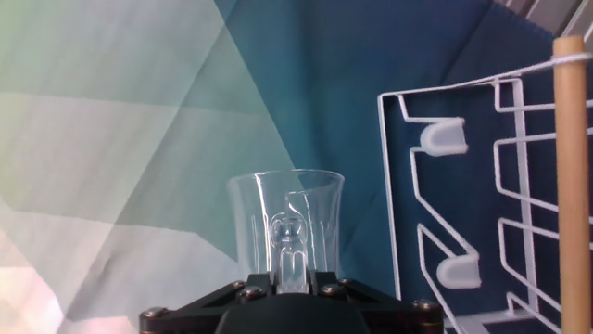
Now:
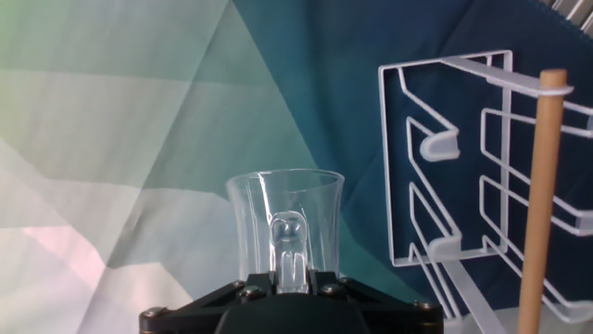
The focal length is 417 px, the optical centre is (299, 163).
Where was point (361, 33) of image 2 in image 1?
[359, 60]
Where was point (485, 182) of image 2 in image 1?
[505, 224]
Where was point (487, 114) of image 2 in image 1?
[500, 146]
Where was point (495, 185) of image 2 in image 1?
[516, 225]
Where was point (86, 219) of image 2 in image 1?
[50, 260]
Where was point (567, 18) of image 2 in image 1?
hidden
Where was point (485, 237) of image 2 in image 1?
[510, 294]
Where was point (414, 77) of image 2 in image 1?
[416, 106]
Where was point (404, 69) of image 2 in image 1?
[405, 96]
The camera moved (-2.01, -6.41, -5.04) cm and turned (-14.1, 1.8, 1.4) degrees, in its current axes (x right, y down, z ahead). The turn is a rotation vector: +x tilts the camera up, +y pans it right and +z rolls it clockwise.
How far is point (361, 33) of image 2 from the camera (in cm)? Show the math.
In image 1: (359, 60)
Lens distortion: small
Without the rotation = (359, 60) rotated by (14.1, -1.8, -1.4) degrees = (347, -59)
Disparity in y = -59 − 33 = -92 px
Pixels from centre = -59 − 163 = -222 px
Depth = (focal length × move down − pixels from centre × move ahead) ÷ disparity = (417 × (-6.41) − (-222) × (-5.04)) ÷ (-92) = (-2672.97 − 1118.88) ÷ (-92) = -3791.85 ÷ (-92) = 41.2 cm
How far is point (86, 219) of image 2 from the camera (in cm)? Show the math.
In image 1: (50, 260)
Lens distortion: small
Without the rotation = (50, 260) rotated by (14.1, -1.8, -1.4) degrees = (40, 163)
Disparity in y = 163 − 219 = -56 px
Pixels from centre = 163 − 163 = 0 px
Depth = (focal length × move down − pixels from centre × move ahead) ÷ disparity = (417 × (-6.41) − 0 × (-5.04)) ÷ (-56) = (-2672.97 − 0) ÷ (-56) = -2672.97 ÷ (-56) = 47.7 cm
